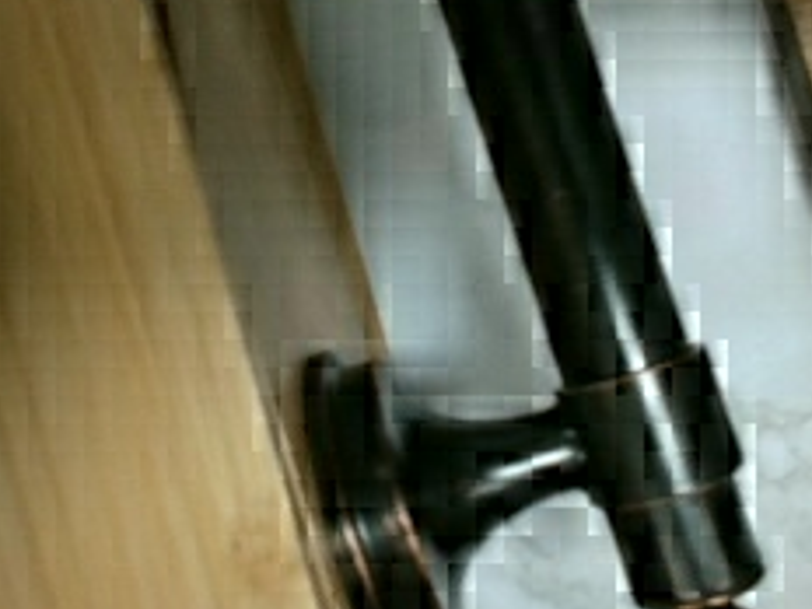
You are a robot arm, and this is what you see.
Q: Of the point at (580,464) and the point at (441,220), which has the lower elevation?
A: The point at (441,220).
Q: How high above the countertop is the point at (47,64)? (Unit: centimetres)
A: Approximately 12.9 cm.
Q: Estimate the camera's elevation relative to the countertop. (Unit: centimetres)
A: Approximately 25.4 cm.
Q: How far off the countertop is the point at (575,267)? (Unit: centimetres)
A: Approximately 9.5 cm.
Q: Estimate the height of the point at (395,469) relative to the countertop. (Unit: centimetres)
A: Approximately 10.3 cm.
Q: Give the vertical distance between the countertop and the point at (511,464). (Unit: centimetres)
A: Approximately 9.2 cm.
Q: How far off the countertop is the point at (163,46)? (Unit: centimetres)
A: Approximately 12.9 cm.
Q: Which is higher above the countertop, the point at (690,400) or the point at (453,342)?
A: The point at (690,400).
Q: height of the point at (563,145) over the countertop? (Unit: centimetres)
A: Approximately 9.6 cm.
